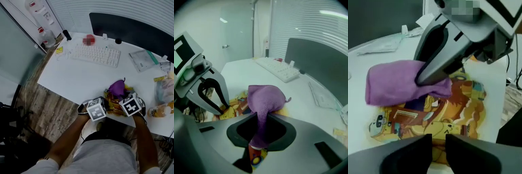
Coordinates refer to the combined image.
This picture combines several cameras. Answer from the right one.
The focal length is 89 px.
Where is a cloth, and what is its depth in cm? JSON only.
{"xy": [398, 83], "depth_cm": 13.0}
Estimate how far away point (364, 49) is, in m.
0.288
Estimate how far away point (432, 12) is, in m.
0.595
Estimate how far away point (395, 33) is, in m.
0.439
